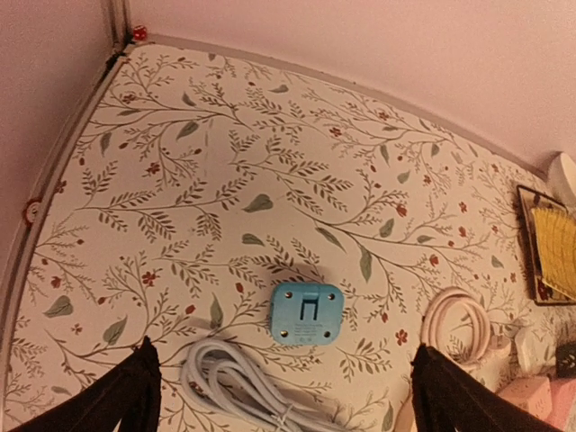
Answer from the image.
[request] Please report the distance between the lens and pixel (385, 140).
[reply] 393 mm
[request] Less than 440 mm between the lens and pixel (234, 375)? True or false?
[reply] true
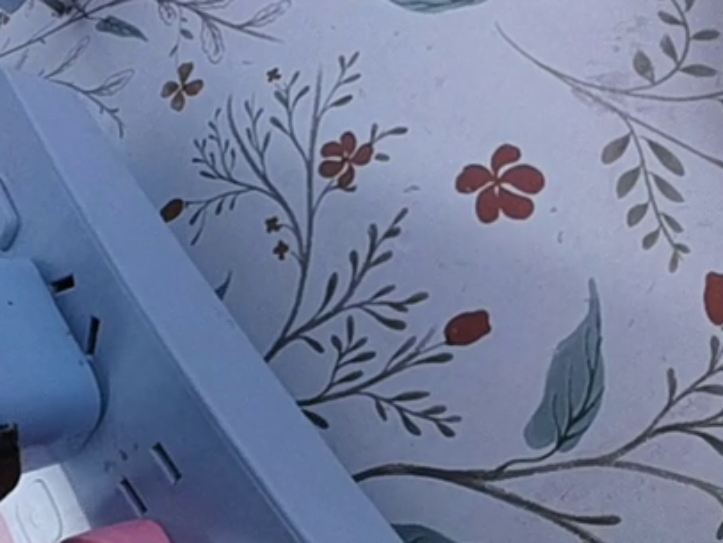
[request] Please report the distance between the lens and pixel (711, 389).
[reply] 97 mm
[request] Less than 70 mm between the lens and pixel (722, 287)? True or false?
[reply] false
